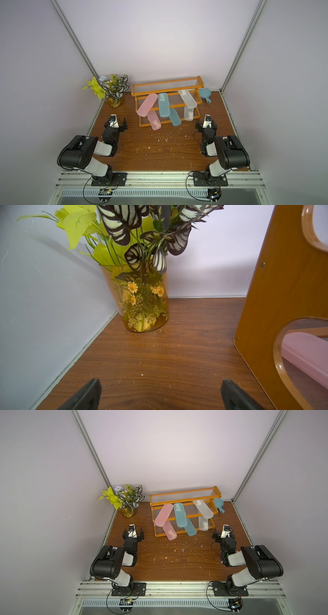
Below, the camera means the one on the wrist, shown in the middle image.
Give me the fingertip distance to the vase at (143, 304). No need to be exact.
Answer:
21 centimetres
